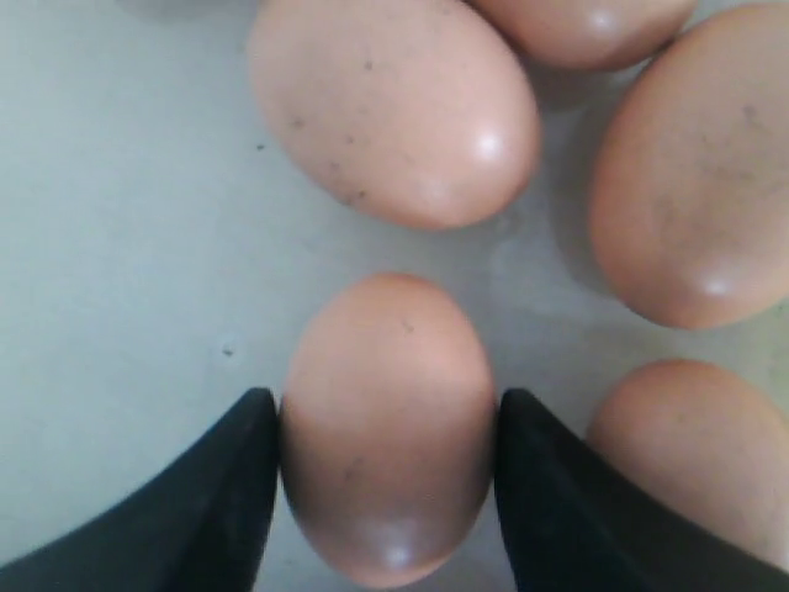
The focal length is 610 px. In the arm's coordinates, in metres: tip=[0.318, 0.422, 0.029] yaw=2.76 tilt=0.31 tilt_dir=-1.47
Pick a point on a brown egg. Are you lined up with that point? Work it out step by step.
Brown egg: pixel (390, 400)
Where the gripper would land: (389, 431)
Offset right in the picture: about 0.002 m
Offset up in the picture: about 0.013 m
Picture right, in the arm's axes = (cos(yaw), sin(yaw)) = (cos(2.76), sin(2.76)) = (-0.928, 0.372)
Picture up, in the arm's axes = (-sin(yaw), cos(yaw)) = (-0.372, -0.928)
Move = offset right * picture right + offset up * picture up = 0.002 * (-0.928, 0.372) + 0.013 * (-0.372, -0.928) = (-0.007, -0.011) m
Target = tip + move = (0.318, 0.422) + (-0.007, -0.011) = (0.311, 0.411) m
Distance to move = sqrt((-0.007)^2 + (-0.011)^2) = 0.013 m
Lined up (within 0.02 m)? 0.013 < 0.02, so yes
